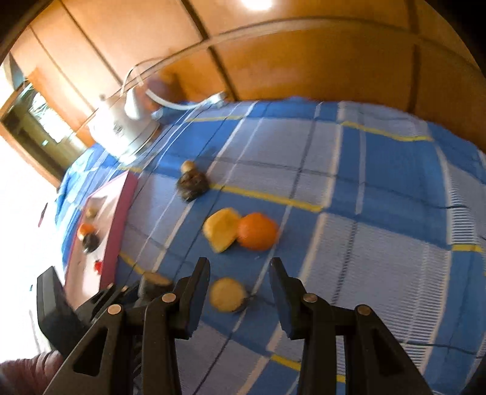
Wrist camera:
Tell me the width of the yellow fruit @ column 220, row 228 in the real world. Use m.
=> Approximately 0.042 meters.
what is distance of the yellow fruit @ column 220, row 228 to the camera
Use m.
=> Approximately 0.192 meters.
